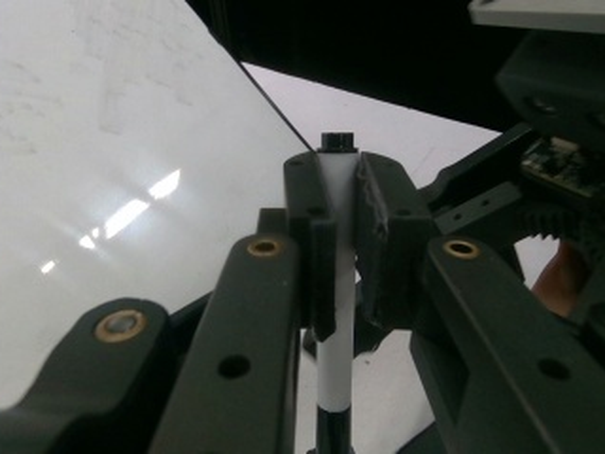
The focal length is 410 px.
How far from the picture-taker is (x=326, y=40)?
4.106 ft

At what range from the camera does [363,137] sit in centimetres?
42.1

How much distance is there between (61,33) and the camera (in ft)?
0.752

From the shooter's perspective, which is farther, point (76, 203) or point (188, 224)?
point (188, 224)

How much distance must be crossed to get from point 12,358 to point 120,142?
11.5 cm

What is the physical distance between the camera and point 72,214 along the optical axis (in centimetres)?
20.1

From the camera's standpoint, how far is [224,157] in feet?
0.842

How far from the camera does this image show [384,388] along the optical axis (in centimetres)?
23.0

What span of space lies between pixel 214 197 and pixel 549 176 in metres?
0.177

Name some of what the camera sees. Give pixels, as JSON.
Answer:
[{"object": "white marker", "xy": [339, 190]}]

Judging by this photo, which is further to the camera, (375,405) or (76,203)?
(375,405)

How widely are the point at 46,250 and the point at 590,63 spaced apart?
213mm

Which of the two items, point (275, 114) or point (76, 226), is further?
point (275, 114)

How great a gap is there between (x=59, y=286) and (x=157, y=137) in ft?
0.318

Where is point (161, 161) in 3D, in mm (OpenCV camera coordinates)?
(-80, -37, 234)

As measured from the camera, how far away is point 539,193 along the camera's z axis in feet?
0.419

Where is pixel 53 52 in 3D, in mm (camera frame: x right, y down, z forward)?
(-134, -94, 223)

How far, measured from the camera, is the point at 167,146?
239 mm
